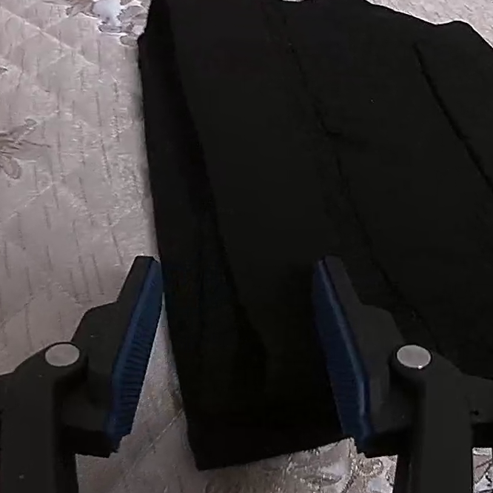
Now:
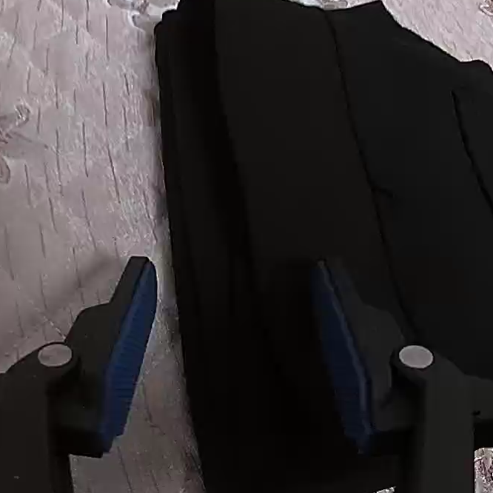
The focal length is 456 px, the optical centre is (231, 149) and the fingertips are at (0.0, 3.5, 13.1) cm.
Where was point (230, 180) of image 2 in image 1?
[196, 147]
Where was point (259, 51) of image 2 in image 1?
[217, 41]
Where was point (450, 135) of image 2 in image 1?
[416, 87]
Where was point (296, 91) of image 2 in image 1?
[252, 68]
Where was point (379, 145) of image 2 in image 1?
[336, 103]
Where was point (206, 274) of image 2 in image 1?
[179, 226]
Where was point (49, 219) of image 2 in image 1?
[53, 201]
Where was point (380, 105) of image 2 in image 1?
[338, 70]
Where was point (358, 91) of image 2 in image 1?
[315, 61]
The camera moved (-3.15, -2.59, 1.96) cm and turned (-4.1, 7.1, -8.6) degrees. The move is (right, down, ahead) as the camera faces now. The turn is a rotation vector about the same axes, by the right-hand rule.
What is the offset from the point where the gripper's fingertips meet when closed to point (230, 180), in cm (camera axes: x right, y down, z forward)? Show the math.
Same point in image 1: (196, 147)
Lens distortion: small
Without the rotation = (196, 147) rotated by (4.1, -7.1, 8.6) degrees = (141, 104)
Parallax in x = 141 - 230 = -89 px
Pixels from centre = 141 - 231 = -90 px
Depth = (focal length * move right - pixels from centre * move ahead) / parallax = (456 * (-3.15) - (-90) * 1.96) / (-89) = (-1436.4 - (-176.4)) / (-89) = -1260 / (-89) = 14.2 cm
Right of the camera = (x - centre x) * depth / focal length = (230 - 231) * 14.2 / 456 = 0.0 cm
Down from the camera = (y - centre y) * depth / focal length = (180 - 149) * 14.2 / 456 = 1.0 cm
From the fingertips = (right, down, depth) - fingertips = (0.0, 1.0, 14.2) - (0.0, 3.5, 13.1) = (0.0, -2.5, 1.1) cm
Between the fingers? no
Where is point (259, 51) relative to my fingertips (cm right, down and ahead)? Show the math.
Same point in image 1: (217, 41)
Lens distortion: small
Without the rotation = (217, 41) rotated by (4.1, -7.1, 8.6) degrees = (179, 0)
Parallax in x = 179 - 259 = -80 px
Pixels from centre = 179 - 231 = -52 px
Depth = (focal length * move right - pixels from centre * move ahead) / parallax = (456 * (-3.15) - (-52) * 1.96) / (-80) = (-1436.4 - (-101.92)) / (-80) = -1334.48 / (-80) = 16.7 cm
Right of the camera = (x - centre x) * depth / focal length = (259 - 231) * 16.7 / 456 = 1.0 cm
Down from the camera = (y - centre y) * depth / focal length = (51 - 149) * 16.7 / 456 = -3.6 cm
From the fingertips = (right, down, depth) - fingertips = (1.0, -3.6, 16.7) - (0.0, 3.5, 13.1) = (1.0, -7.1, 3.6) cm
Between the fingers? no
